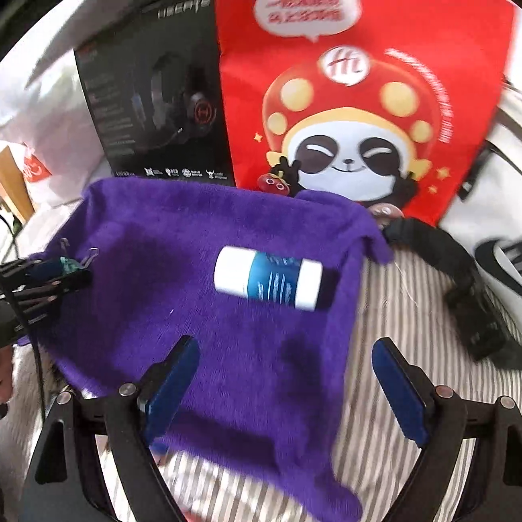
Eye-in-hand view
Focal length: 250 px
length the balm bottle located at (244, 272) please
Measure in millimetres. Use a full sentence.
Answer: Taking its longest dimension, the balm bottle located at (244, 272) measures about 78mm.
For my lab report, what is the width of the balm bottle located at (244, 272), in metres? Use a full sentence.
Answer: A gripper closing on the balm bottle located at (244, 272) needs an opening of about 0.034m.
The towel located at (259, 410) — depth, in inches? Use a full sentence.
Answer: The camera sees the towel located at (259, 410) at a depth of 6.1in.
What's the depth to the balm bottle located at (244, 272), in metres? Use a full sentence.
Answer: The camera is separated from the balm bottle located at (244, 272) by 0.176m.
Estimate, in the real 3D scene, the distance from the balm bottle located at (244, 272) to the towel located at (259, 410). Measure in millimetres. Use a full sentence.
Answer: As the crow flies, the balm bottle located at (244, 272) to the towel located at (259, 410) is 101mm.
